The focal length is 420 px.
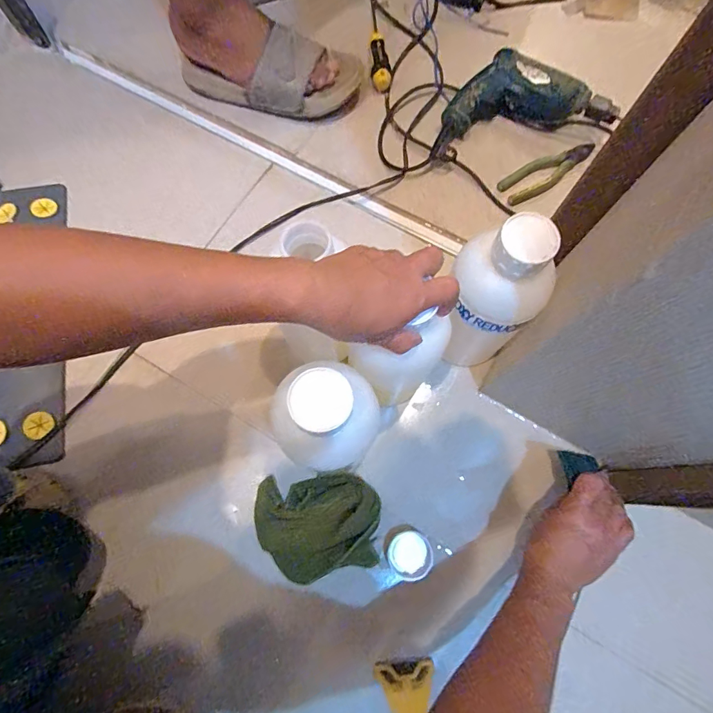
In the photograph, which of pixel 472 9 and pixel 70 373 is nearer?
pixel 70 373

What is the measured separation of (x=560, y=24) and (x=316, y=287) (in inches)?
34.25

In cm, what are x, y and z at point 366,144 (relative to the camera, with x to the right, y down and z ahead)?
(1.6, -33.5, 67.0)

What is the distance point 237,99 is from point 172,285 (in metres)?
0.572

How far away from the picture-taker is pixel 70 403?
0.522m

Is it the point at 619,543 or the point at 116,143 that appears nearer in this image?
the point at 619,543

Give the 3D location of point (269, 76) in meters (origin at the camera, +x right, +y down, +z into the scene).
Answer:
(-0.131, -0.423, 0.641)

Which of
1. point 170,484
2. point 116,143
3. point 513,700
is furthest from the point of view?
point 116,143

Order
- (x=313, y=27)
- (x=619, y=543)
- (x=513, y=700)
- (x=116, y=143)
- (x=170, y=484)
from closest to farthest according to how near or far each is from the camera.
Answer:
(x=513, y=700), (x=619, y=543), (x=170, y=484), (x=116, y=143), (x=313, y=27)

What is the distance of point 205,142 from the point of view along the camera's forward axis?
66.3 cm

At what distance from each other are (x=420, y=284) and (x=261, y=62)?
534 mm

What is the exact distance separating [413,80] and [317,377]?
24.88 inches

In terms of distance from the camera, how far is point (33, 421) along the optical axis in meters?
0.504

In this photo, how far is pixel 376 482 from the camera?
508 mm

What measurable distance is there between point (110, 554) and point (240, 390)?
231mm

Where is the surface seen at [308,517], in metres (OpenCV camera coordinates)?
(-0.054, 0.181, 0.475)

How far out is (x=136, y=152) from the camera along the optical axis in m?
0.672

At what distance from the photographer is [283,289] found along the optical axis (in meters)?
0.264

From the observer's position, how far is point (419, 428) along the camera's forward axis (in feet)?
1.739

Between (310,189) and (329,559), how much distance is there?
0.511 meters

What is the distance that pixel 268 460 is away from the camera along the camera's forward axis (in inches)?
19.95

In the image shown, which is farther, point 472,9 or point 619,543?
point 472,9

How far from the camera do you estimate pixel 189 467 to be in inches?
20.12
